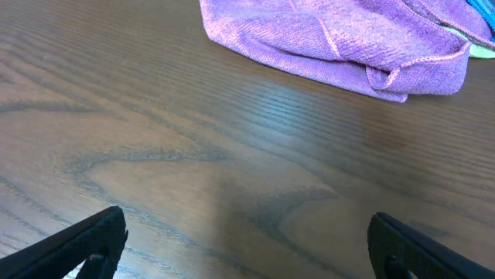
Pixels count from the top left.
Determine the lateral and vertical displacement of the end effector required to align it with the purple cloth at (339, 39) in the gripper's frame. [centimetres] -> Right by 7.2 cm, up by 6.1 cm.
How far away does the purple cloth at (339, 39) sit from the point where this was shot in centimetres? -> 19.3 cm.
